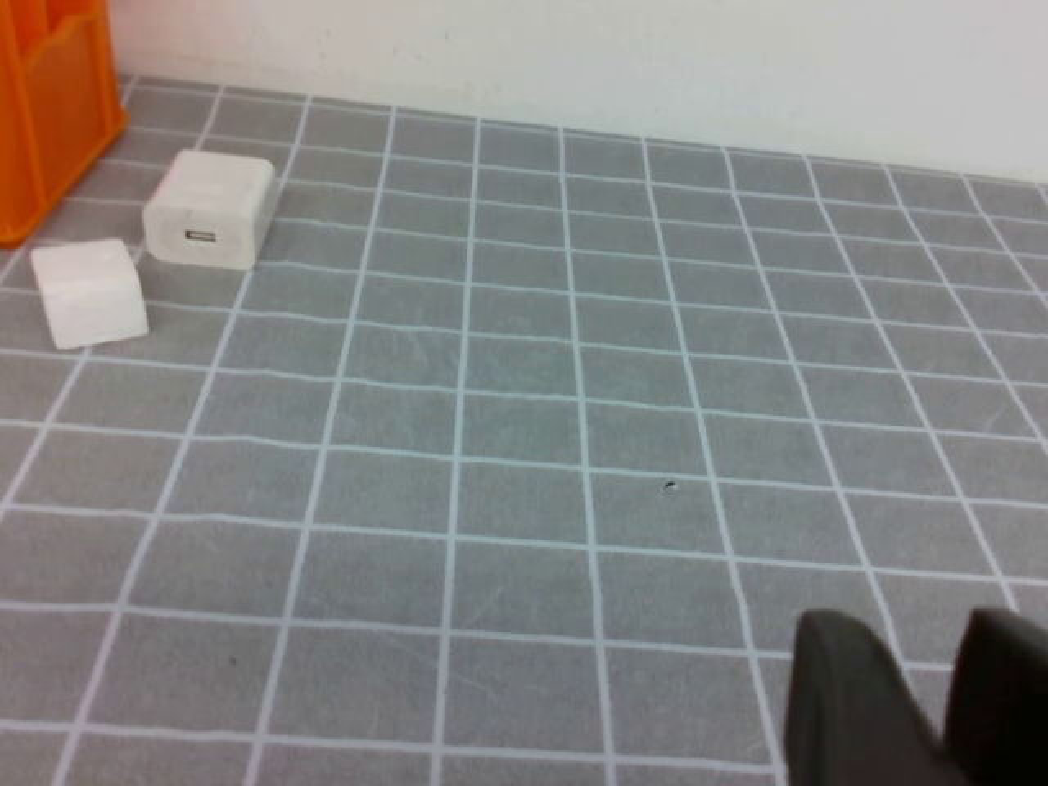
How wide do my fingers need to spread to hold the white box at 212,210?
About 2.2 inches.
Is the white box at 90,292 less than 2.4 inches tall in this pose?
Yes.
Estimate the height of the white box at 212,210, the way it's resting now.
About 1.2 inches.
